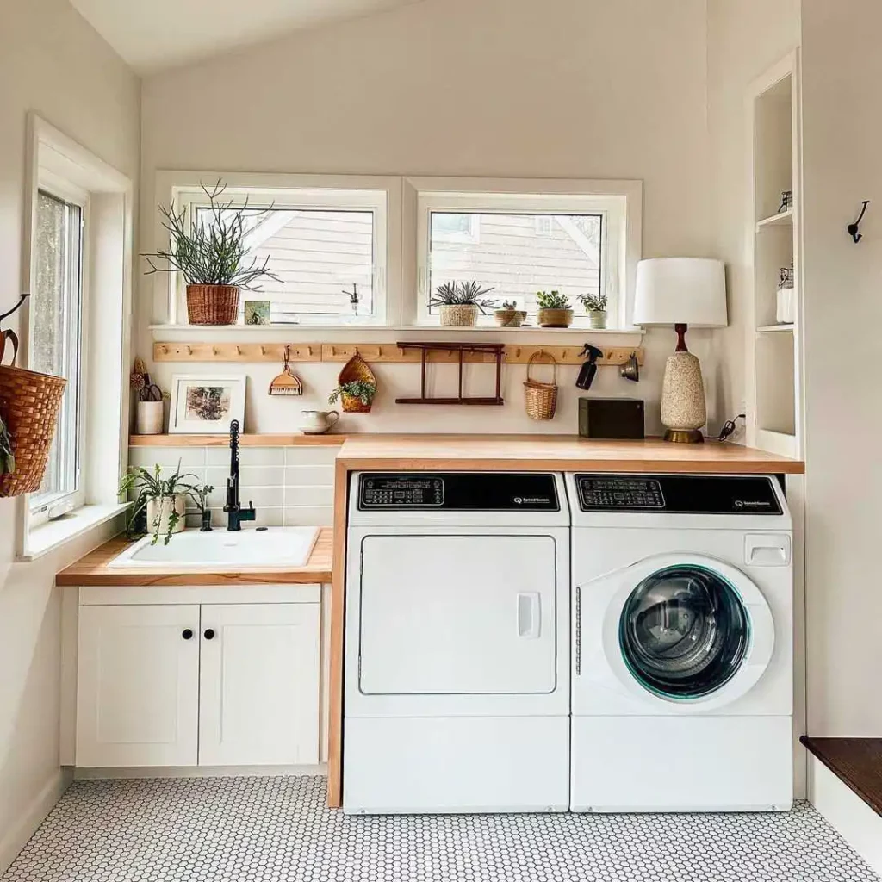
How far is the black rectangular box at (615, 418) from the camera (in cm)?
281.2
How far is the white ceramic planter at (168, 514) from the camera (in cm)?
268.0
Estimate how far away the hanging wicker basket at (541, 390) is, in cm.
293.6
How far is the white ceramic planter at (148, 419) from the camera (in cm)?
285.5
